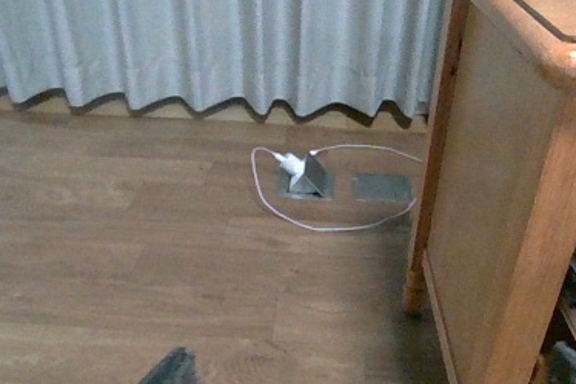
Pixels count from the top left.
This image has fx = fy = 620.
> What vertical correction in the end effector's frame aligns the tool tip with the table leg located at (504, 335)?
Down by 22.6 centimeters.
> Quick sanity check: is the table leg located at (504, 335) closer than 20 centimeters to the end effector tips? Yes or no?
No.
